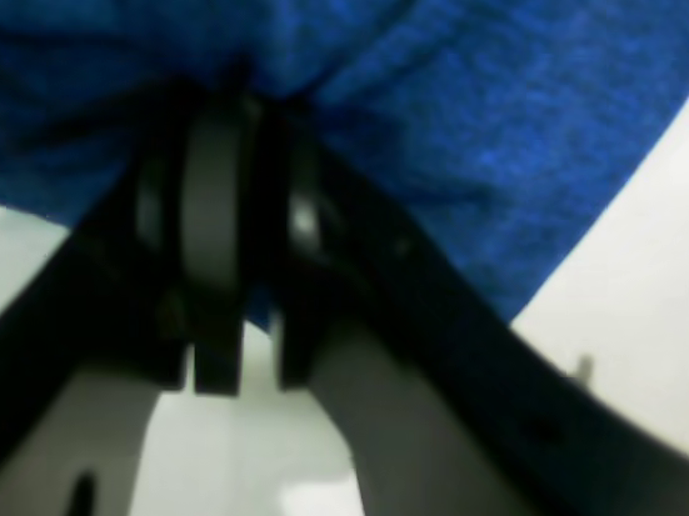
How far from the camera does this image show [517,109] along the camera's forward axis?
0.11m

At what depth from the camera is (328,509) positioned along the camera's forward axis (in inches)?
5.82

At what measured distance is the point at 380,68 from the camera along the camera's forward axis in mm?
103

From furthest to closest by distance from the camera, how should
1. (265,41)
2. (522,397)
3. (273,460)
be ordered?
(273,460)
(265,41)
(522,397)

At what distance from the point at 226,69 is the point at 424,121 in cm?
3.1

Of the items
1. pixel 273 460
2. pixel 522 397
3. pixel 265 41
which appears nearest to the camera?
pixel 522 397

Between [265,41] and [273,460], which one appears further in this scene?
[273,460]

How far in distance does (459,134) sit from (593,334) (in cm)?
5.6

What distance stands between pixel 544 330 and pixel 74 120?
0.09m

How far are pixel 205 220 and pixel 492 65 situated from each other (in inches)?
1.98

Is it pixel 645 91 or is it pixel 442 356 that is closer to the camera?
pixel 442 356

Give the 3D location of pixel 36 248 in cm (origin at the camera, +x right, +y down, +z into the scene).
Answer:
(-5.3, -0.2, 11.4)

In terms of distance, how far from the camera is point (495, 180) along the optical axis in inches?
4.36

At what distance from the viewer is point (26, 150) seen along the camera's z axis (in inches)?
3.96

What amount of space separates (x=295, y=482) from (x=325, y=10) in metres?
0.09

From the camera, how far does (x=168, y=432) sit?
0.14 m

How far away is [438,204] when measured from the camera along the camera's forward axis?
113 millimetres

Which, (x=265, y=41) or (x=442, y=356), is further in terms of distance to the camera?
(x=265, y=41)

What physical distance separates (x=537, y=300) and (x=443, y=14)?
0.193ft

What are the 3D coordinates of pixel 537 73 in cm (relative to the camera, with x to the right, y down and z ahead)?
(2.9, -2.8, 10.5)

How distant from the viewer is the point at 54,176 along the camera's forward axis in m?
0.10

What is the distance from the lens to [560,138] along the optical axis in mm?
111

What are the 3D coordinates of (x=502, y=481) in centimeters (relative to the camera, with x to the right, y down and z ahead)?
(1.2, 1.7, 5.7)
